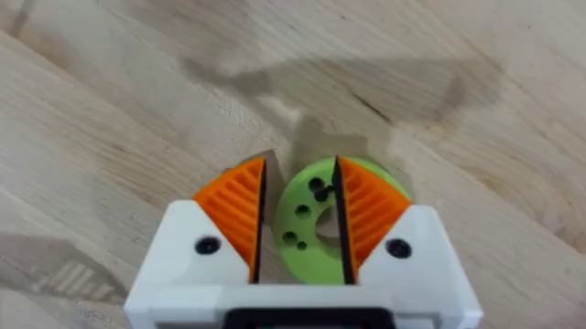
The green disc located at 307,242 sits 218 mm from the camera.
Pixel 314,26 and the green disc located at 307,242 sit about 140 mm from each other.
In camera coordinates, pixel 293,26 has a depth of 213 mm.
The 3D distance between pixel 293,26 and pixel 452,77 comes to 108 mm.
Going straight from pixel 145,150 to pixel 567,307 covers 316 mm.
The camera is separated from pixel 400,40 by 214 mm.
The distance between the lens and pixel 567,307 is 239 mm.
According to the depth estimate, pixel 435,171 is 226 mm from the camera.
